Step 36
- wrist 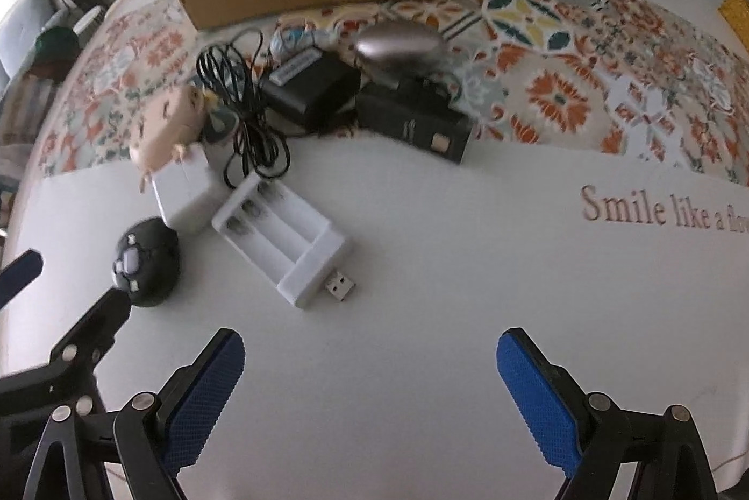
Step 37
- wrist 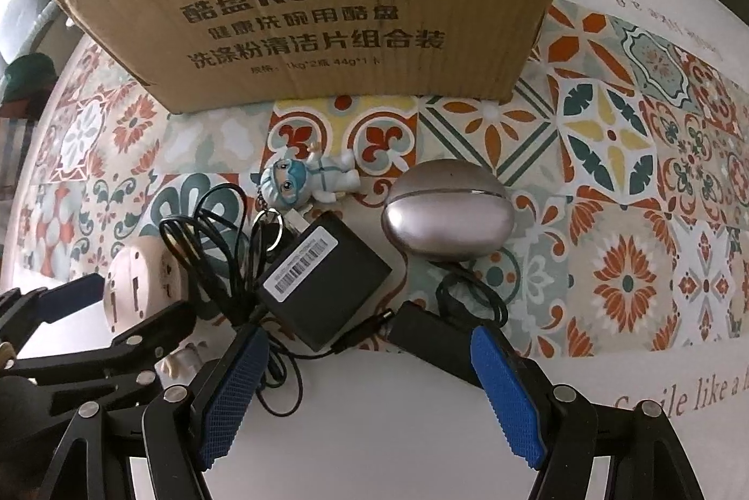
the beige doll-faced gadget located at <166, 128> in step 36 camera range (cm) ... 17
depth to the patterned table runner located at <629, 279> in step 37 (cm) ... 15
